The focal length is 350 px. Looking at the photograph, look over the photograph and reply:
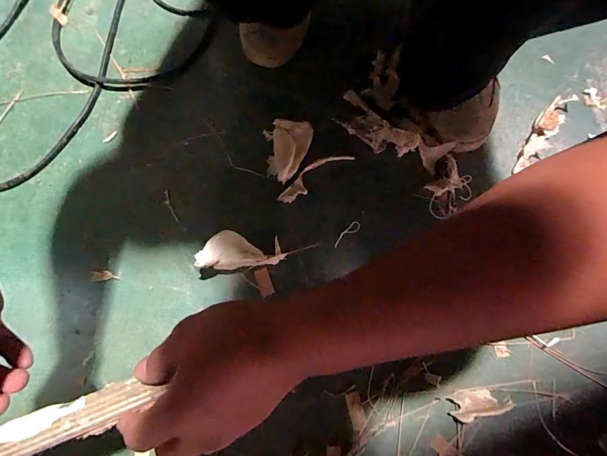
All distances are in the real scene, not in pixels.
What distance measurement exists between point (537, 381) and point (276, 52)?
1.925ft

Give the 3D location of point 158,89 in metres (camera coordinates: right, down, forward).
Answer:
(-0.232, -0.221, 0.555)

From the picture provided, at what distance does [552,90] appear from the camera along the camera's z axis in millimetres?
549

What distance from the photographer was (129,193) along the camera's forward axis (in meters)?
0.509

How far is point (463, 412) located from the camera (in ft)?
1.400

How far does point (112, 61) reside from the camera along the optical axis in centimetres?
56.4

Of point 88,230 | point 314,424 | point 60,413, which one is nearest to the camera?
point 60,413

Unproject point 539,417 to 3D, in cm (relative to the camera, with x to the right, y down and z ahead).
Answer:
(29.1, 23.4, 42.9)

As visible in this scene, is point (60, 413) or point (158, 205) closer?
point (60, 413)

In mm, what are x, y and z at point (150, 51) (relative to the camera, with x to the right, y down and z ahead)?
(-253, -292, 574)

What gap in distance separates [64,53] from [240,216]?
0.408 m

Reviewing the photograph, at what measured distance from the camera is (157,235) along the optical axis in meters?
0.494

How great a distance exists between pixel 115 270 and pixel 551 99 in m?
0.701

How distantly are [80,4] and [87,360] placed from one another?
22.87 inches

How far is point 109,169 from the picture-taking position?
519 mm

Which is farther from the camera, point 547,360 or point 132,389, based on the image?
point 547,360

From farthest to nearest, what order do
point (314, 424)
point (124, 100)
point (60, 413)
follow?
point (124, 100)
point (314, 424)
point (60, 413)

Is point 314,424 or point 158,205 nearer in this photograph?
point 314,424

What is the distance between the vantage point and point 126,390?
257mm

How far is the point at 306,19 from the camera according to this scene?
1.827 ft

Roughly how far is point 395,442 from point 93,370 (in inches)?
15.43

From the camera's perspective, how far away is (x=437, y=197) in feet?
1.627

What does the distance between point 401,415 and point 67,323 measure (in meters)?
0.453
